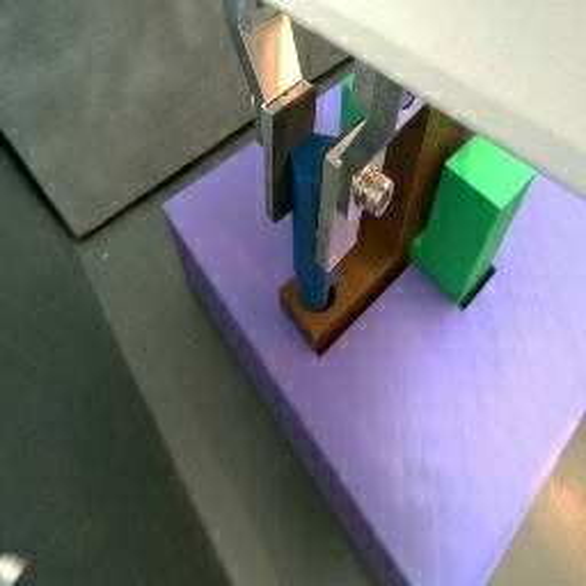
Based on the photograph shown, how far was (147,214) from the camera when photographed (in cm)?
31.3

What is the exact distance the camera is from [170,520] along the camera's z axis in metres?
0.177

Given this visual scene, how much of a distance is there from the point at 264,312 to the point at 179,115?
0.199 m

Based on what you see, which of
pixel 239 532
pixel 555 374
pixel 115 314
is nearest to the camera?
pixel 555 374

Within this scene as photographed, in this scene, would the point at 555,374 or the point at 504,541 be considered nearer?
the point at 504,541

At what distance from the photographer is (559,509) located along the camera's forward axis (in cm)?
19.8

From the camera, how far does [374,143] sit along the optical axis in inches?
4.03

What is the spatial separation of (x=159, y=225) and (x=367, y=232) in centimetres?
18.6

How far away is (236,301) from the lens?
0.667 ft

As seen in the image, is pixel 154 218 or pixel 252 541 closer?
pixel 252 541

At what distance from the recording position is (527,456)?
159 millimetres

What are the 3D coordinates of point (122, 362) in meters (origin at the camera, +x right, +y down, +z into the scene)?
(-0.111, 0.034, 0.241)

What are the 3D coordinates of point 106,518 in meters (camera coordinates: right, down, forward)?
(-0.070, 0.065, 0.139)

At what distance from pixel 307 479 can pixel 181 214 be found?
14.8cm

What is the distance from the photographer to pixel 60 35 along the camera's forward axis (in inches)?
11.01

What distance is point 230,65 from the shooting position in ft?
1.121

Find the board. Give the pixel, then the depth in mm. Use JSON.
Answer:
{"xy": [436, 436], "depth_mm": 165}

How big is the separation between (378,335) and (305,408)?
0.163ft
